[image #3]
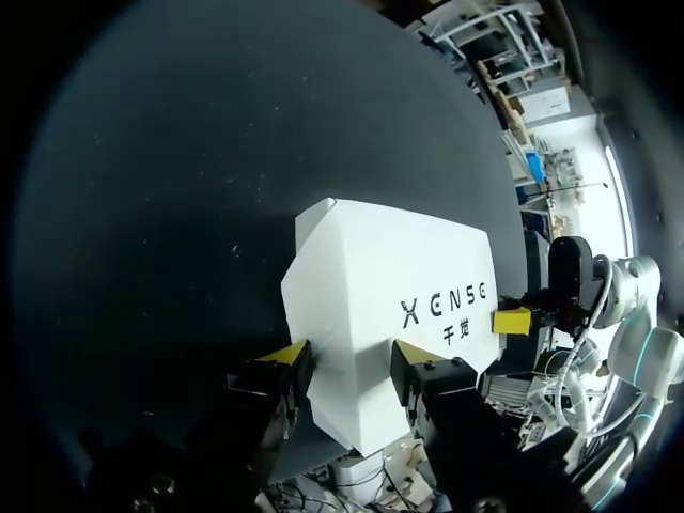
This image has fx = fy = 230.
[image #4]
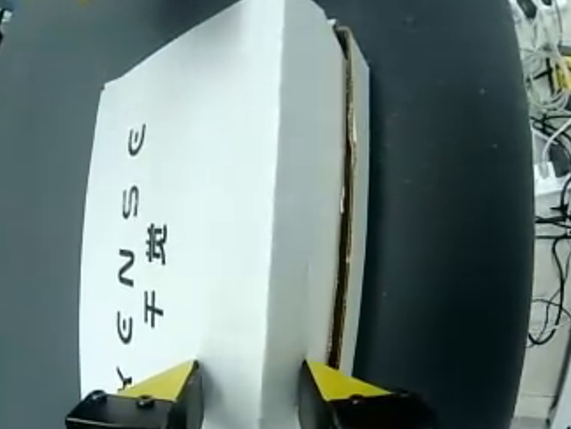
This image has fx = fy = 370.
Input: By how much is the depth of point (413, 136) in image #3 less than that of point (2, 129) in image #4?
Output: 17.6 cm
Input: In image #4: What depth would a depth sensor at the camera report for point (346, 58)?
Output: Around 13.3 cm
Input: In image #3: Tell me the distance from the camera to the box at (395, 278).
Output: Around 12.6 cm
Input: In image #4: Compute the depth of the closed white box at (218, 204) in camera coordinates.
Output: Around 11.5 cm
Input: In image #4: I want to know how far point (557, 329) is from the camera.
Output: Around 65.4 cm
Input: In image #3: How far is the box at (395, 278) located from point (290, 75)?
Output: Around 18.4 cm
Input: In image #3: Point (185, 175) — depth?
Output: Around 9.4 cm
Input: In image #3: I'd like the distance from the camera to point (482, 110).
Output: Around 48.2 cm
